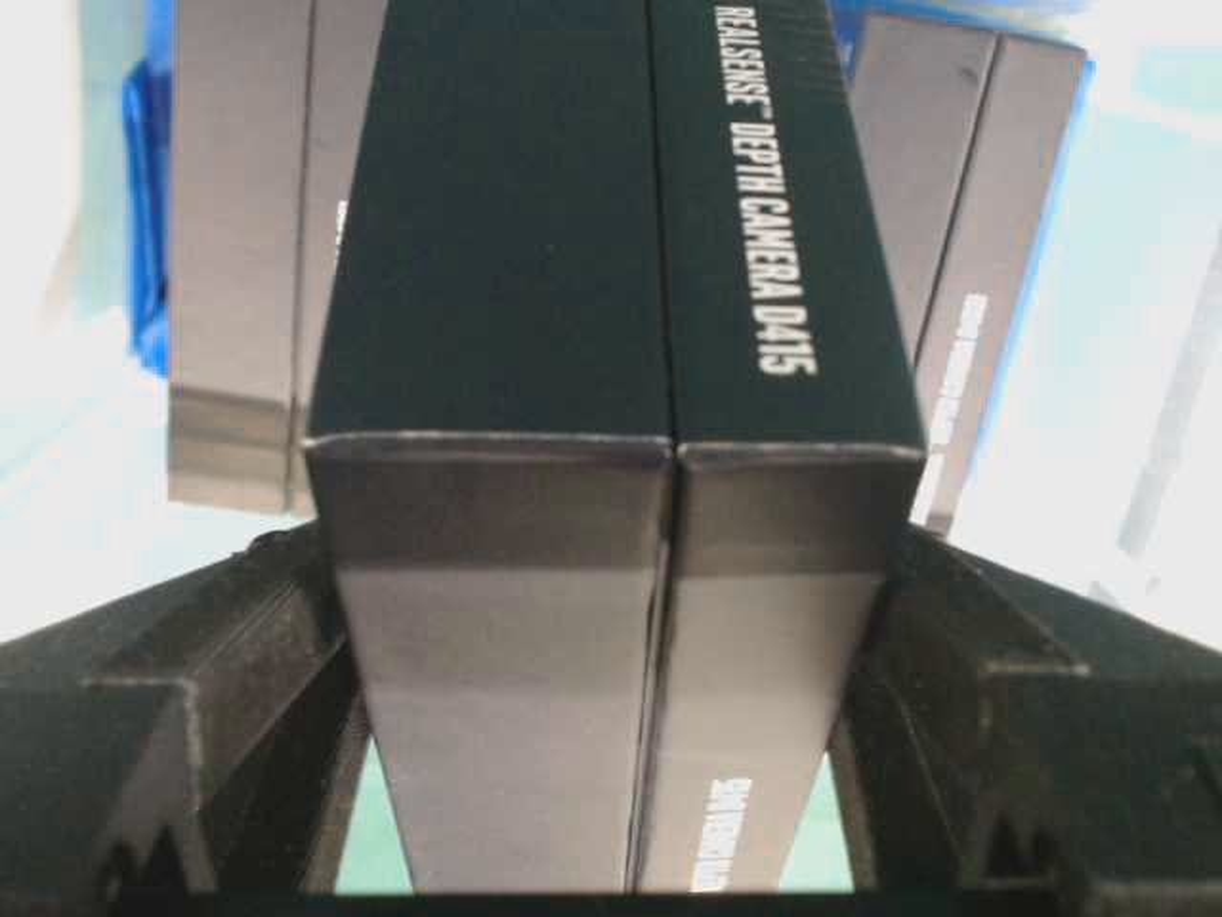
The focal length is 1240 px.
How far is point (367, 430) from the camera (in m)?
0.09
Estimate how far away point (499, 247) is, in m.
0.10
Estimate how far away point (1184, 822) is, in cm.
7.8
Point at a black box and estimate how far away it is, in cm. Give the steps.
Position in the image: (489, 440)
Opposite edges: (306, 446), (669, 446)
Size in pixels = 669 - 306 = 363 px
Physical size: about 2.6 cm
Distance = focal length * physical size / size in pixels = 1240 * 2.6 / 363 = 8.9 cm
